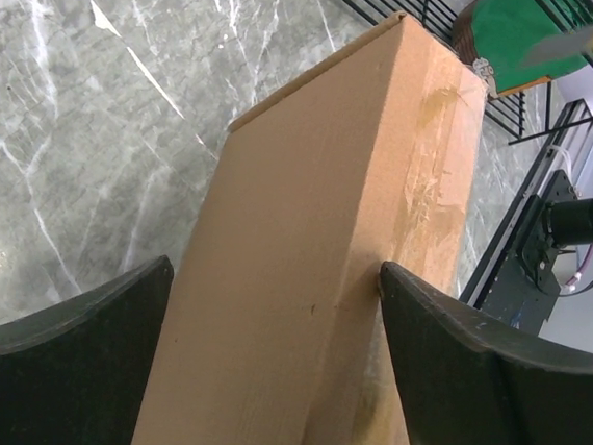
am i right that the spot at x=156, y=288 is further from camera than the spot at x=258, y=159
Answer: No
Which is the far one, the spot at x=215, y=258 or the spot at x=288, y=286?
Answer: the spot at x=215, y=258
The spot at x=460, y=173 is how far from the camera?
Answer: Estimated at 181 mm.
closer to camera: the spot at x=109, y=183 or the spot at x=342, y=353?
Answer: The spot at x=342, y=353 is closer.
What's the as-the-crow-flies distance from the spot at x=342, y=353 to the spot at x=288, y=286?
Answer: Roughly 39 mm.
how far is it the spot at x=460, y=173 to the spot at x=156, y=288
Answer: Around 135 mm, point to point.
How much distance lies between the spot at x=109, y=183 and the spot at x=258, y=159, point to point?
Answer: Just about 108 mm.
